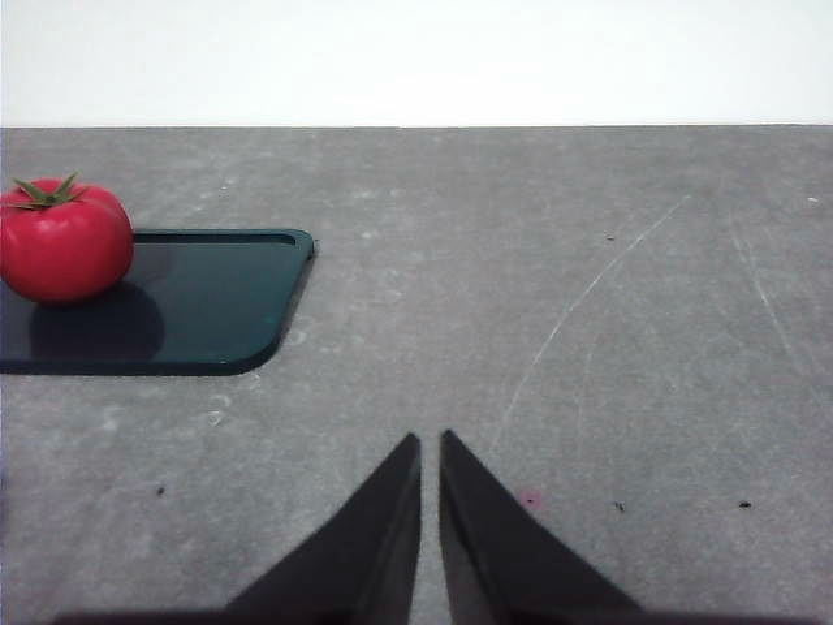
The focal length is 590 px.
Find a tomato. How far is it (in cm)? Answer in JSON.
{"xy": [65, 231], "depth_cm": 33.7}
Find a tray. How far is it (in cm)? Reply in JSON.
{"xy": [198, 306], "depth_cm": 37.0}
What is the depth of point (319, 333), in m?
0.352
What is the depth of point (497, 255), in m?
0.432
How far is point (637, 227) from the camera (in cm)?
47.0
